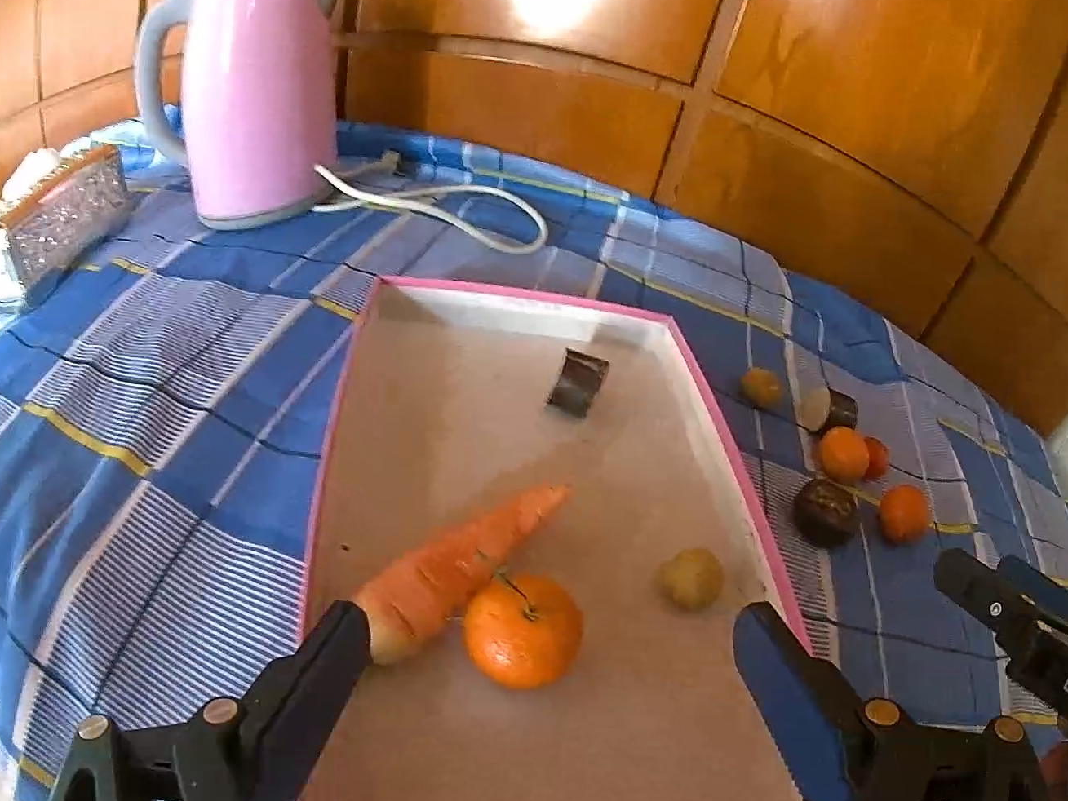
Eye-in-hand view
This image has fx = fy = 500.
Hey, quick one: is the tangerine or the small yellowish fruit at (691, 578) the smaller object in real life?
the small yellowish fruit
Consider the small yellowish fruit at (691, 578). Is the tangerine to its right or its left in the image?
left
